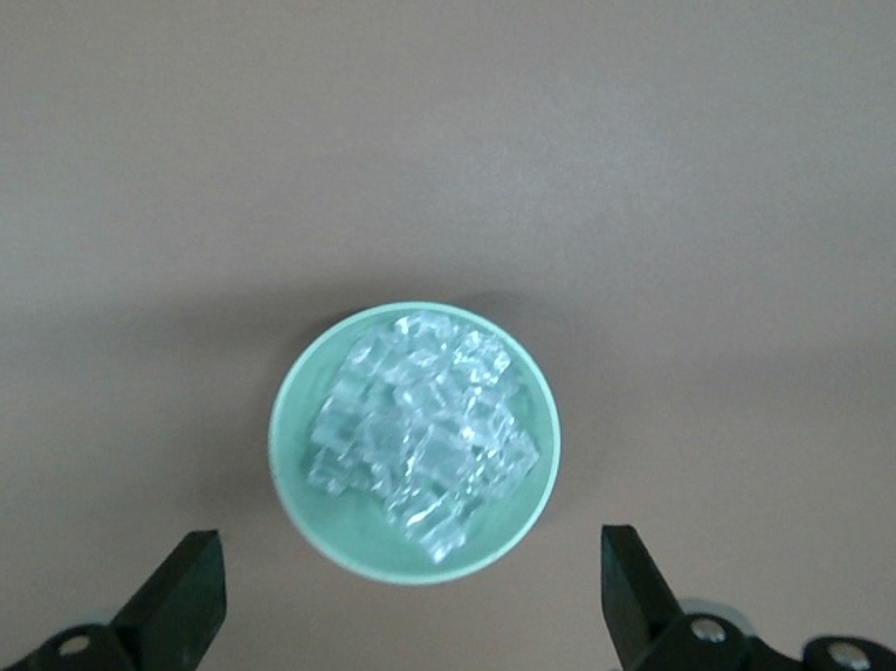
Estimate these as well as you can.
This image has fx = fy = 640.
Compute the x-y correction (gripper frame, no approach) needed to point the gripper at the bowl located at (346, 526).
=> Left by 0.042 metres; down by 0.067 metres.
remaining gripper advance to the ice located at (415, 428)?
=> Approximately 0.151 metres.
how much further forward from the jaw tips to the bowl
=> Approximately 0.148 metres.
